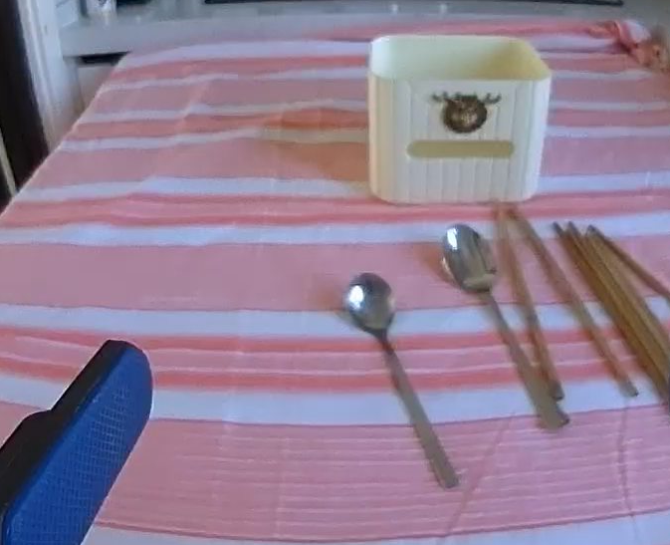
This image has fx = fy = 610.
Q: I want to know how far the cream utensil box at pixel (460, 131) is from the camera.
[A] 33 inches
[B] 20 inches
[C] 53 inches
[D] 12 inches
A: [B] 20 inches
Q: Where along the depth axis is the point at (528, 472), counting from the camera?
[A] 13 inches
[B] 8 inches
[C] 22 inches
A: [A] 13 inches
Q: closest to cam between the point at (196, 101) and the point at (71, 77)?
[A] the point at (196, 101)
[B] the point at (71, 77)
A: [A] the point at (196, 101)
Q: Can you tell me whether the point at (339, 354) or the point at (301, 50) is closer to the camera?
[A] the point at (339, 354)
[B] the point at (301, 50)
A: [A] the point at (339, 354)
